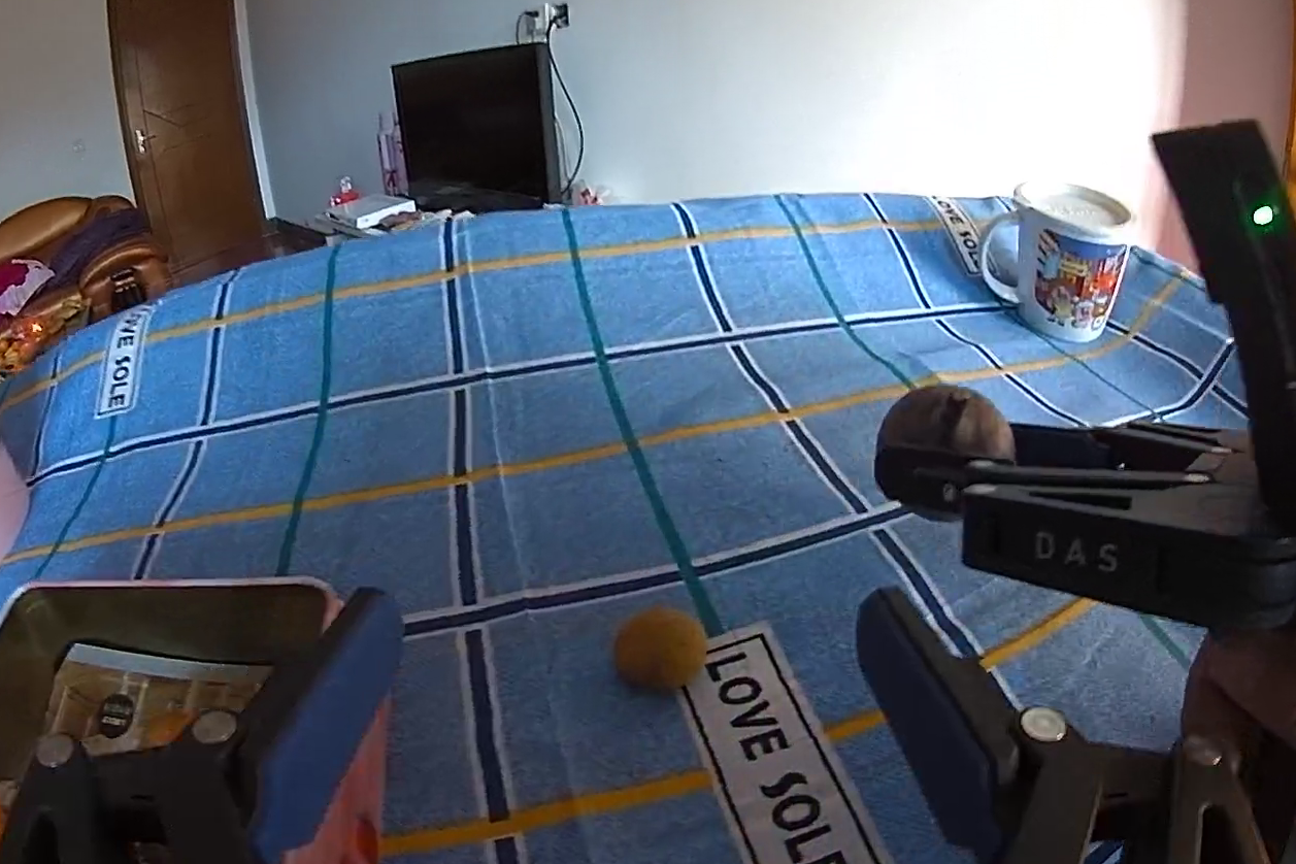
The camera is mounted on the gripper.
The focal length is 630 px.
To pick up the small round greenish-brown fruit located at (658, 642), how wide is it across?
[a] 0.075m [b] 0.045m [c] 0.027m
[c] 0.027m
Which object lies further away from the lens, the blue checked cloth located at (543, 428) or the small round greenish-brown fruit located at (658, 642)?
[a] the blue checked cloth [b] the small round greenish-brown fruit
[a] the blue checked cloth
